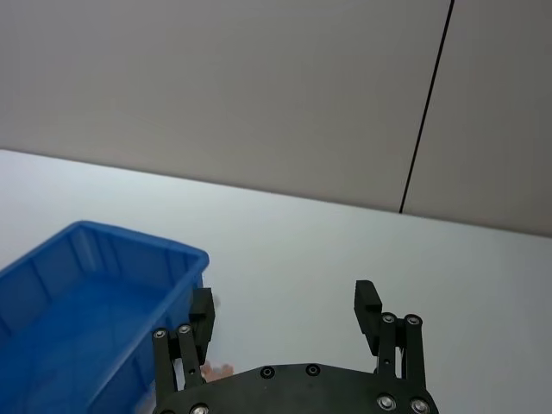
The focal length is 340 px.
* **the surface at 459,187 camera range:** 508 millimeters
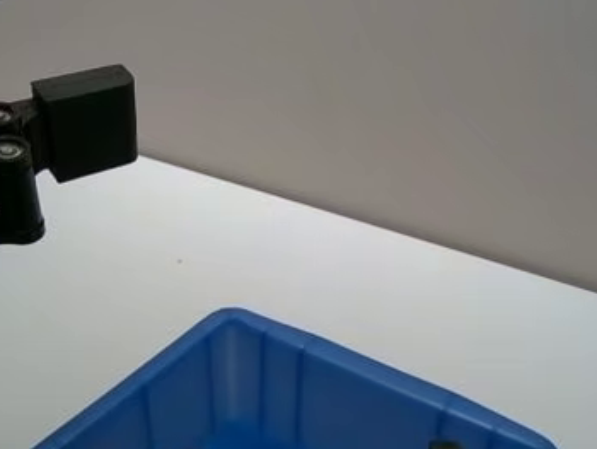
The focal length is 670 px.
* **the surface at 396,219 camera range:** 571 millimeters
